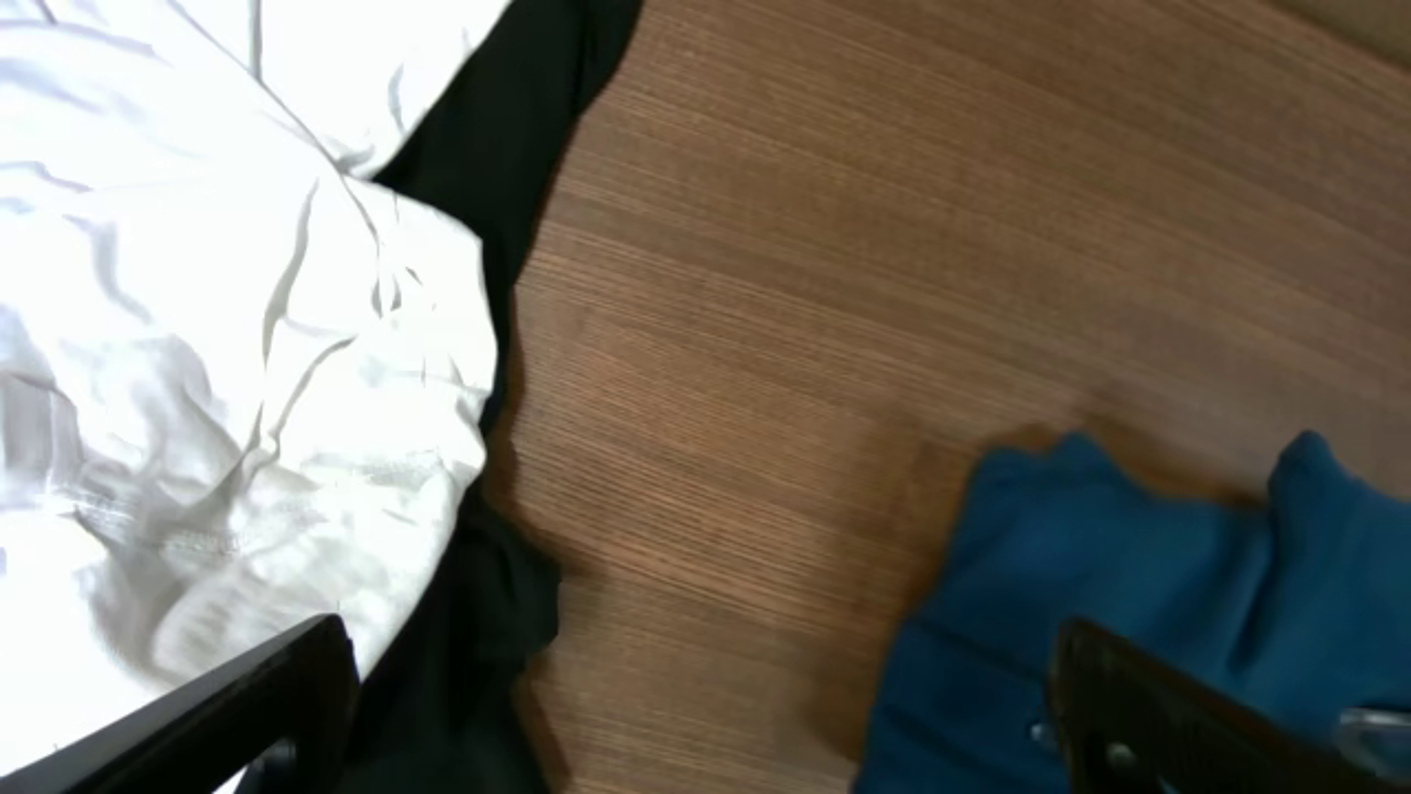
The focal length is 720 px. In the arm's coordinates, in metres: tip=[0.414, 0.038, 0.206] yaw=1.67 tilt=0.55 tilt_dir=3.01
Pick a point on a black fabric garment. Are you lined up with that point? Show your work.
Black fabric garment: pixel (437, 735)
Going straight down, the gripper lands at: (634, 513)
Gap right in the picture: about -0.069 m
Gap up in the picture: about -0.073 m
Picture right, in the arm's axes = (cos(yaw), sin(yaw)) = (cos(1.67), sin(1.67)) = (-0.099, 0.995)
Picture up, in the arm's axes = (-sin(yaw), cos(yaw)) = (-0.995, -0.099)
Move = gap right * picture right + gap up * picture up = -0.069 * (-0.099, 0.995) + (-0.073) * (-0.995, -0.099) = (0.079, -0.061) m
Target = tip + move = (0.414, 0.038) + (0.079, -0.061) = (0.493, -0.023) m
Distance to move = sqrt(0.079^2 + (-0.061)^2) = 0.100 m
Lined up (within 0.02 m)? 0.100 >= 0.02, so no
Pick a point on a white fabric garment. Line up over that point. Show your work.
White fabric garment: pixel (248, 340)
Going straight down, the gripper lands at: (634, 513)
Gap right in the picture: about -0.141 m
Gap up in the picture: about 0.065 m
Picture right, in the arm's axes = (cos(yaw), sin(yaw)) = (cos(1.67), sin(1.67)) = (-0.099, 0.995)
Picture up, in the arm's axes = (-sin(yaw), cos(yaw)) = (-0.995, -0.099)
Move = gap right * picture right + gap up * picture up = -0.141 * (-0.099, 0.995) + 0.065 * (-0.995, -0.099) = (-0.051, -0.147) m
Target = tip + move = (0.414, 0.038) + (-0.051, -0.147) = (0.363, -0.109) m
Distance to move = sqrt((-0.051)^2 + (-0.147)^2) = 0.156 m
Lined up before the move (within 0.02 m)? 0.156 >= 0.02, so no
